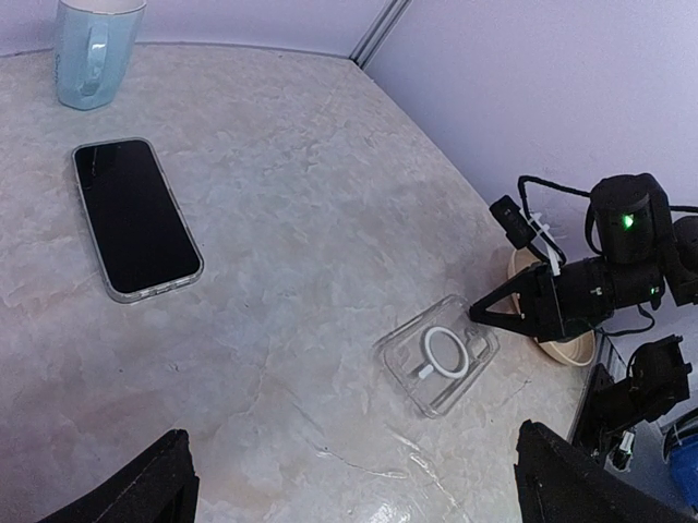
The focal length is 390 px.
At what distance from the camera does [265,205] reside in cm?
35.0

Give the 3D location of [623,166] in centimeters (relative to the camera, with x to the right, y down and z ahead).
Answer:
(45.1, -15.9, 51.3)

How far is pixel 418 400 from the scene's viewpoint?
1.018ft

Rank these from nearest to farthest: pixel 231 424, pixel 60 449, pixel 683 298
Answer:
pixel 60 449 → pixel 231 424 → pixel 683 298

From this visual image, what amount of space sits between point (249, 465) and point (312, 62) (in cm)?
60.9

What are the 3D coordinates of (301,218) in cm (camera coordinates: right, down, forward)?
(-4.6, -4.2, 36.5)

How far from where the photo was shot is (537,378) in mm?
416

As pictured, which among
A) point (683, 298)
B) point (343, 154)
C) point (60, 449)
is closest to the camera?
point (60, 449)

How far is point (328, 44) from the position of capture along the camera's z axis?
2.225 ft

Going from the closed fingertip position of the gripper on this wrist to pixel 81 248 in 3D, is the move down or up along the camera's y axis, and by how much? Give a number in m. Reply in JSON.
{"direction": "up", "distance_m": 0.060}

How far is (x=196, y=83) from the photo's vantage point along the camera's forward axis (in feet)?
1.33

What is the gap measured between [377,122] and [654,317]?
600 mm

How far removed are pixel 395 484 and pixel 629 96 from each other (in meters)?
0.64

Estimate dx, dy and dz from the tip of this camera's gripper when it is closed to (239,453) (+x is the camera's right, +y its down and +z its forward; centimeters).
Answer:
(-7.0, 6.9, 12.0)

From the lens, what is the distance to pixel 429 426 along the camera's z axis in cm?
29.9

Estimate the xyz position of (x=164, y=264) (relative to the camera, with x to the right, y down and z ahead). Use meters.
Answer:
(-0.131, 0.001, 0.251)

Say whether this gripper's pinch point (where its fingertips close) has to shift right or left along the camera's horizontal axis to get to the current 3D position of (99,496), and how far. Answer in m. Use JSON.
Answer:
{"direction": "left", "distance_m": 0.052}

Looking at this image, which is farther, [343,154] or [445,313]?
[343,154]

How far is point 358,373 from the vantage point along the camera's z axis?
0.30m

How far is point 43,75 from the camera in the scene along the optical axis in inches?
11.22

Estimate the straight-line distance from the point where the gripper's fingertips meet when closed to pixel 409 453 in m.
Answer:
0.21

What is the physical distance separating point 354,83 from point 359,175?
27.7 cm

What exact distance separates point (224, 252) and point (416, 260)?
21.2 cm

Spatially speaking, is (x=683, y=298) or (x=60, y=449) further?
(x=683, y=298)

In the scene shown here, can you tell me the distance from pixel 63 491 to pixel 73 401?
55mm

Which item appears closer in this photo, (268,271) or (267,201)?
(268,271)

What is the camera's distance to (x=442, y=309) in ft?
1.30
